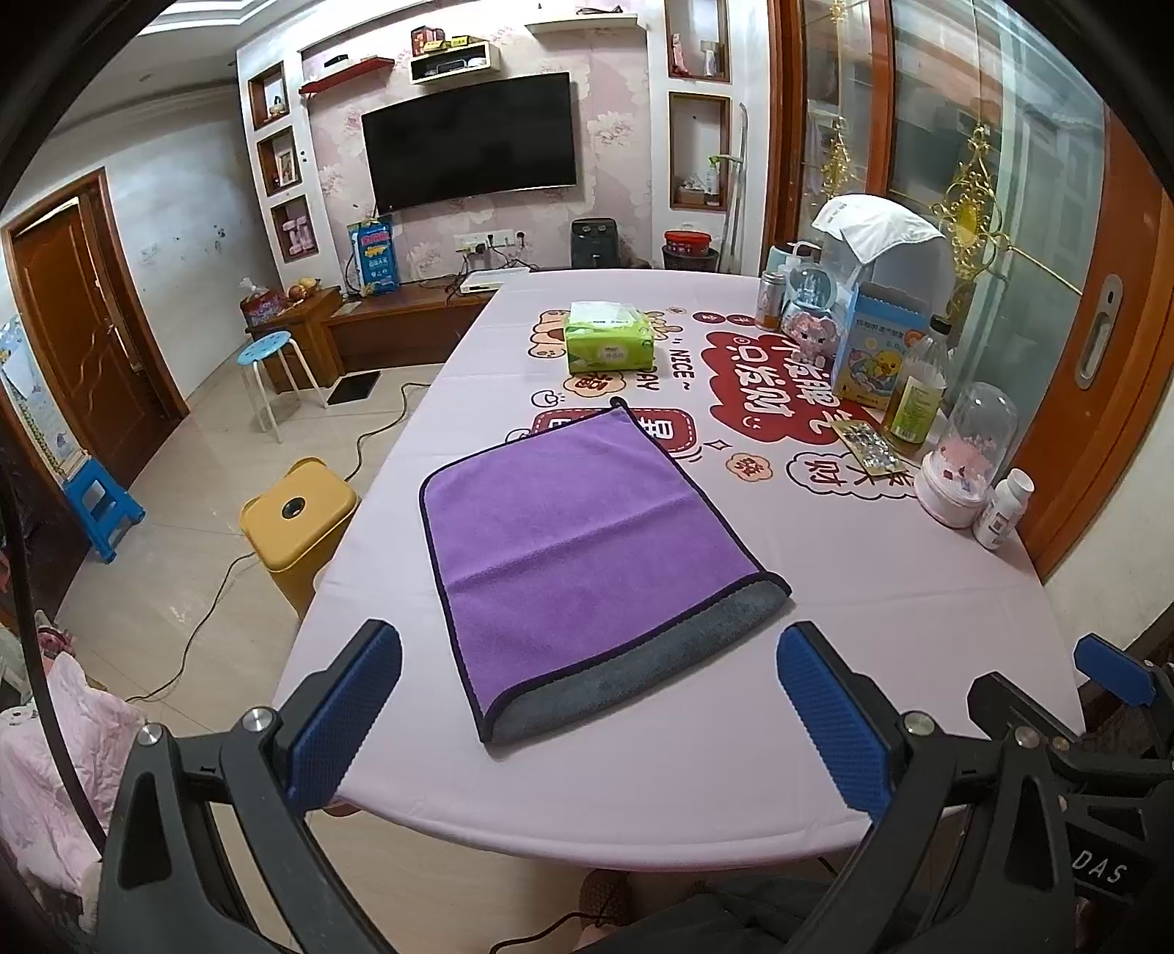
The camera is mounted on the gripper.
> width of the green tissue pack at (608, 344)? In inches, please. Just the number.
5.4
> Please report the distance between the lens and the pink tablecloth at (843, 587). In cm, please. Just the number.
39.4
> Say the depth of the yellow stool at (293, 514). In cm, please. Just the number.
92.6
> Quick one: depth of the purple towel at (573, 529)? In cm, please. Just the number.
46.2
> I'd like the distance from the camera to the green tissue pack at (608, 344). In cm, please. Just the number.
65.1
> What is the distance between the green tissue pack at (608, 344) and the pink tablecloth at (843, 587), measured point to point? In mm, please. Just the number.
467
